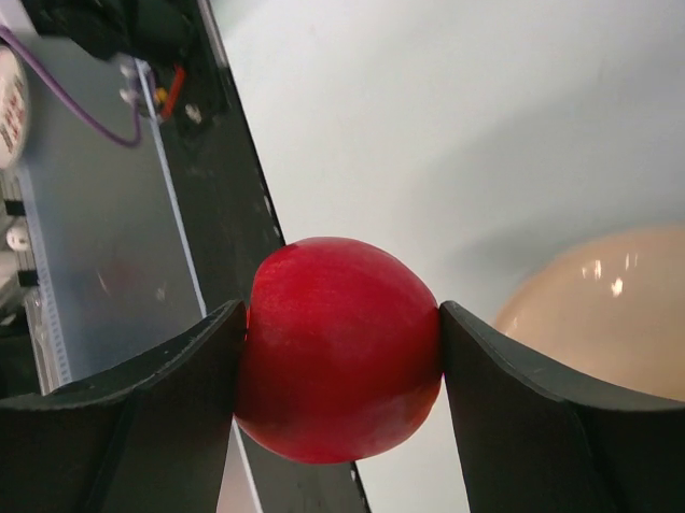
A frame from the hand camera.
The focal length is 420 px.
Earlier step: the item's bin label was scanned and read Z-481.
Compute the norm of the vector from the red apple at (339, 348) to the surface at (234, 404). Use millimetres. Tell me briefly.
=> ~38 millimeters
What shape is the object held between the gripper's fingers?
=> It is roughly round, like a ball.
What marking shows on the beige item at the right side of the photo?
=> Small bright shiny reflections
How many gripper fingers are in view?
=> Two
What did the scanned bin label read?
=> Z-481
